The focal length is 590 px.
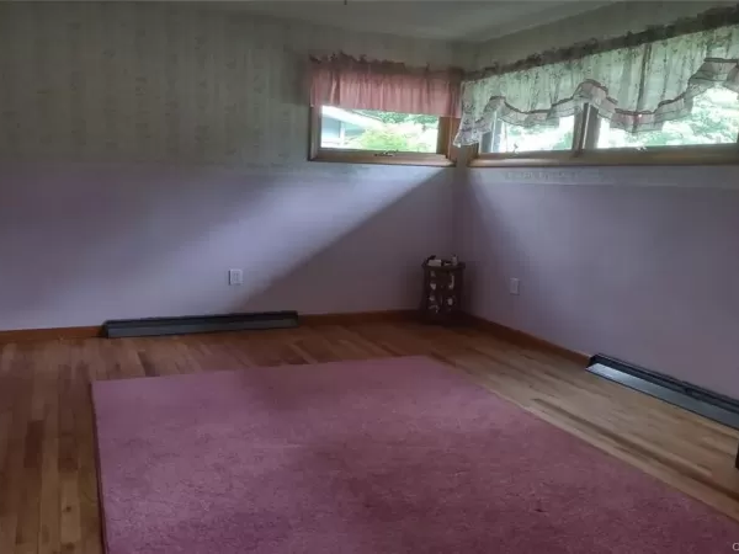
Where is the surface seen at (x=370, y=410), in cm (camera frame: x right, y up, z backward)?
(0, -61, -269)

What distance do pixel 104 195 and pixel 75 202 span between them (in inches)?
6.7

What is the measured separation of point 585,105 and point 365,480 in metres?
2.59

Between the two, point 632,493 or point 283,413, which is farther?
point 283,413

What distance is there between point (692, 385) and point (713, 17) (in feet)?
5.67

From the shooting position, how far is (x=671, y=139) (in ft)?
10.1

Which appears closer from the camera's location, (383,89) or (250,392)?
(250,392)

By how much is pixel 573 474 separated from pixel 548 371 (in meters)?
1.30

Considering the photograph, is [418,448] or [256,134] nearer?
[418,448]

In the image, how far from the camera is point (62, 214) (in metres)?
3.54

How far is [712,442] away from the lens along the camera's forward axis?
2.52 meters

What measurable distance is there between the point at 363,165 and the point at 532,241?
4.28 feet

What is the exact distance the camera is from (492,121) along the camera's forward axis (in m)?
4.09

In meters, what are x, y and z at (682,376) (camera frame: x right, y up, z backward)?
(1.59, -0.50, -3.07)

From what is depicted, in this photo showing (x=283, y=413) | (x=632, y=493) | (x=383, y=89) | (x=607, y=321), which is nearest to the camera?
(x=632, y=493)

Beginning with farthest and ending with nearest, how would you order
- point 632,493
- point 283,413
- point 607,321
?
point 607,321 > point 283,413 > point 632,493

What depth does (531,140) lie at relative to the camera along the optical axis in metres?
4.04

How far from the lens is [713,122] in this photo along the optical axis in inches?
114

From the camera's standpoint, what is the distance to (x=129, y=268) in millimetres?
3769

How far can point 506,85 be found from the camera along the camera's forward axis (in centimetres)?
396

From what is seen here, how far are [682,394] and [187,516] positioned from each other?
8.01 feet

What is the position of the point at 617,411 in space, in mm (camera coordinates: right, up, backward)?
(1161, -632, -2824)

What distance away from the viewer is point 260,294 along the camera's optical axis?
4175 mm
